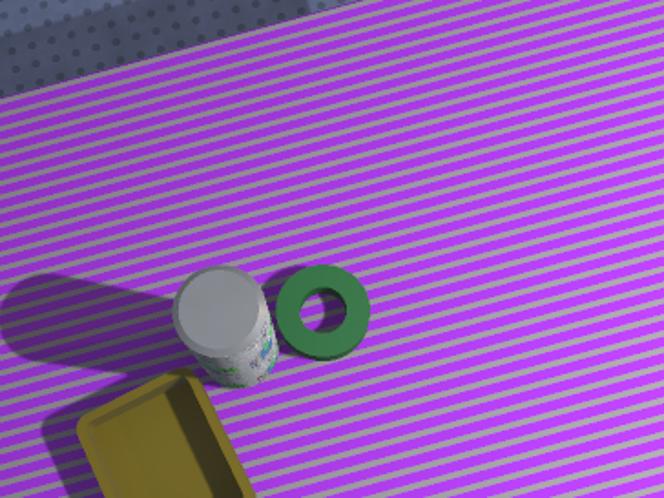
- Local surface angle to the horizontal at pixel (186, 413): 0°
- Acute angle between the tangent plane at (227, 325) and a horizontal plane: 0°
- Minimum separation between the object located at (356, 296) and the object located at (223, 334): 0.004 meters
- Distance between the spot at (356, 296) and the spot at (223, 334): 0.147 meters
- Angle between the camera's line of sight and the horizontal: 74°
